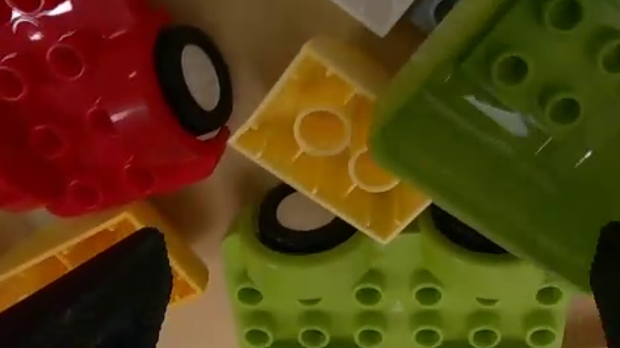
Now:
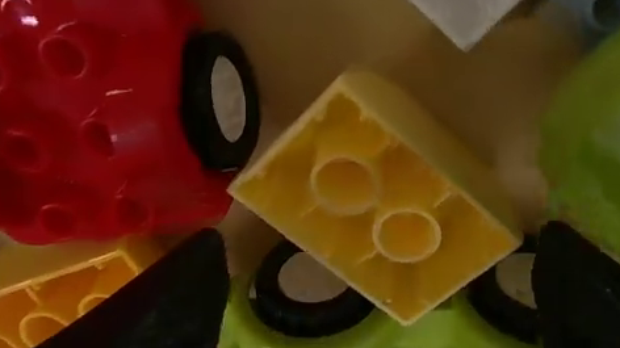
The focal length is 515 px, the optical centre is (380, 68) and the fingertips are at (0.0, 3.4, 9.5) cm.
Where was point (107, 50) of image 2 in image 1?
[97, 51]
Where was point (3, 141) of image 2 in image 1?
[32, 135]
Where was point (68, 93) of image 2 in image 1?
[74, 90]
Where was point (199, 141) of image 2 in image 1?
[181, 114]
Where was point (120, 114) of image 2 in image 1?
[115, 101]
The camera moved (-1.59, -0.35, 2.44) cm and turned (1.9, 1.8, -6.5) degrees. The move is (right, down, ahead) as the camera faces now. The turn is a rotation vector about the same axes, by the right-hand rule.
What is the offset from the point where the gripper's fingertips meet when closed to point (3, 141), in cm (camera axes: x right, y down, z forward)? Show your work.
Same point in image 1: (32, 135)
Lens distortion: small
Corrected for the turn = (32, 135) rotated by (-1.9, -1.8, 6.5) degrees = (0, 112)
Parallax in y = 112 - 141 = -29 px
Pixels from centre = 112 - 68 = 44 px
Depth = (focal length * move down - pixels from centre * move ahead) / parallax = (515 * (-0.35) - 44 * 2.44) / (-29) = (-180.25 - 107.36) / (-29) = -287.61 / (-29) = 9.9 cm
Right of the camera ~ -7.4 cm
Down from the camera ~ 1.4 cm
From the fingertips = (right, down, depth) - fingertips = (-7.4, 1.4, 9.9) - (0.0, 3.4, 9.5) = (-7.4, -2.0, 0.4) cm
Would closing now pinch that exact spot? no
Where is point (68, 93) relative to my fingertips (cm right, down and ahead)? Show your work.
Same point in image 1: (74, 90)
Lens distortion: small
Corrected for the turn = (74, 90) rotated by (-1.9, -1.8, 6.5) degrees = (50, 71)
Parallax in y = 71 - 93 = -22 px
Pixels from centre = 71 - 68 = 3 px
Depth = (focal length * move down - pixels from centre * move ahead) / parallax = (515 * (-0.35) - 3 * 2.44) / (-22) = (-180.25 - 7.32) / (-22) = -187.57 / (-22) = 8.5 cm
Right of the camera = (x - centre x) * depth / focal length = (68 - 380) * 8.5 / 515 = -5.1 cm
Down from the camera = (y - centre y) * depth / focal length = (93 - 68) * 8.5 / 515 = 0.4 cm
From the fingertips = (right, down, depth) - fingertips = (-5.1, 0.4, 8.5) - (0.0, 3.4, 9.5) = (-5.1, -3.0, -1.0) cm
Would closing now pinch that exact spot? no
